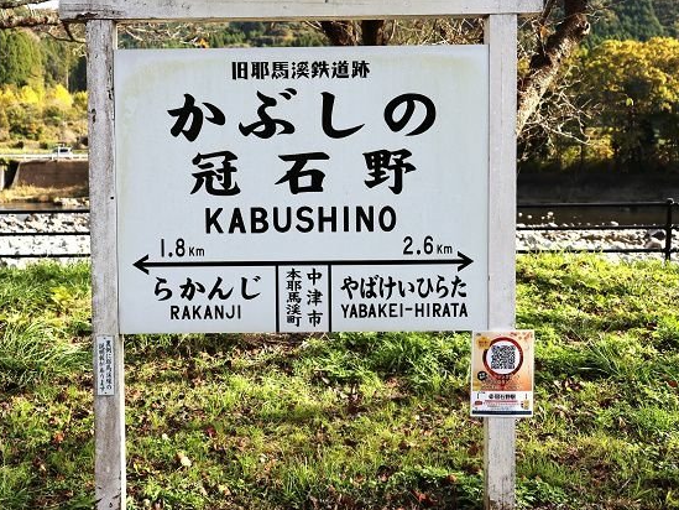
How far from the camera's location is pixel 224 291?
2981mm

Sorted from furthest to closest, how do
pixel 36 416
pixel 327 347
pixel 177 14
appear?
pixel 327 347 > pixel 36 416 > pixel 177 14

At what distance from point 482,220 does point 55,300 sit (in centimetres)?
420

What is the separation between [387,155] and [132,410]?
2394 millimetres

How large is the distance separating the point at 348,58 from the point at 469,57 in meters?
0.50

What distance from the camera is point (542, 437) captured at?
4.17 metres

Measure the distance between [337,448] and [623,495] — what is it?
140 centimetres

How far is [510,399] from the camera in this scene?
3172 millimetres

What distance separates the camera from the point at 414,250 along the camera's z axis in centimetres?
305

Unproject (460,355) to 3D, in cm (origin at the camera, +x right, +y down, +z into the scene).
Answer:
(84, 70, 514)

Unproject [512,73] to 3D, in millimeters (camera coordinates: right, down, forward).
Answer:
(707, -745, 2996)

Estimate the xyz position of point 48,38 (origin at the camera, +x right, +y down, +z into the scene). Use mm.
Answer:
(-2792, -2075, 6669)

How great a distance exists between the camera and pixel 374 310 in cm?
305

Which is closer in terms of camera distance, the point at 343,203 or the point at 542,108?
the point at 343,203

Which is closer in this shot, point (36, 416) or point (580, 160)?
point (36, 416)

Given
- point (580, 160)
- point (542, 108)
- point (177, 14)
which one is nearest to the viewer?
point (177, 14)

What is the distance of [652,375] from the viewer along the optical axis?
4.95 m

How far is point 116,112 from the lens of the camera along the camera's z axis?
2.84m

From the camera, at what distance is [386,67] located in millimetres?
2958

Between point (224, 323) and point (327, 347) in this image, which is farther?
point (327, 347)

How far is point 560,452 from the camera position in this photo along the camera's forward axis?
3995 mm

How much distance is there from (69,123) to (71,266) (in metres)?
70.0

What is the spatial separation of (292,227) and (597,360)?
2.94 m
